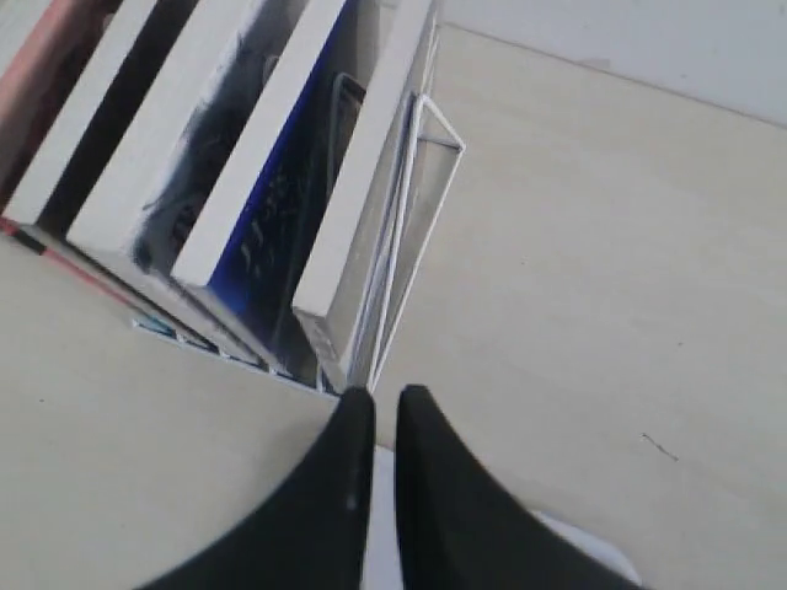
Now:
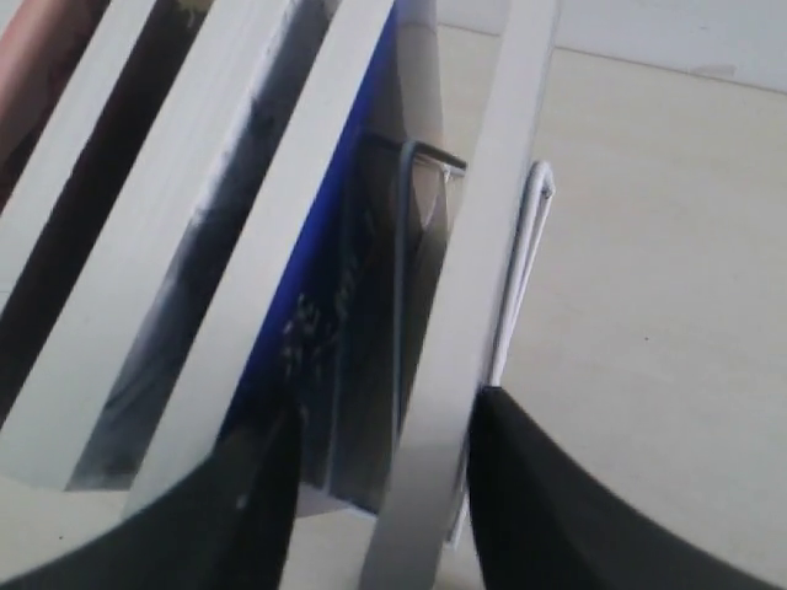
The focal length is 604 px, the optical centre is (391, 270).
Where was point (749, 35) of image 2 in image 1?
[620, 35]
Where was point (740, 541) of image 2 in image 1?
[575, 408]
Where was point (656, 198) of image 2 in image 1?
[542, 158]
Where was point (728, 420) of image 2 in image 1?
[576, 324]
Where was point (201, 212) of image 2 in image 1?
[204, 102]
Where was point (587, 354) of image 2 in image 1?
[479, 273]
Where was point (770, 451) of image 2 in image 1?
[603, 346]
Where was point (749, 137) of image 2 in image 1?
[617, 116]
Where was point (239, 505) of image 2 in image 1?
on the gripper
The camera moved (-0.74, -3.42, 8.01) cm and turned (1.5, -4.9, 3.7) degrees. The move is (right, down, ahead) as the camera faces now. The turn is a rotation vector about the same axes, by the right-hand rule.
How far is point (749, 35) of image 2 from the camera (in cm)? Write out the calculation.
In image 1: (620, 35)
Lens distortion: small
Corrected for the turn = (620, 35) rotated by (-1.5, 4.9, -3.7) degrees = (663, 29)
Parallax in x = 663 - 749 = -86 px
Pixels from centre = 663 - 391 = 272 px
Depth = (focal length * move right - pixels from centre * move ahead) / parallax = (604 * (-0.74) - 272 * 8.01) / (-86) = (-446.96 - 2178.72) / (-86) = -2625.68 / (-86) = 30.5 cm
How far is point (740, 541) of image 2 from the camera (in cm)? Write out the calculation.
In image 1: (575, 408)
Lens distortion: small
Corrected for the turn = (575, 408) rotated by (-1.5, 4.9, -3.7) degrees = (644, 415)
Parallax in y = 415 - 541 = -126 px
Pixels from centre = 415 - 270 = 145 px
Depth = (focal length * move down - pixels from centre * move ahead) / parallax = (604 * (-3.42) - 145 * 8.01) / (-126) = (-2065.68 - 1161.45) / (-126) = -3227.13 / (-126) = 25.6 cm
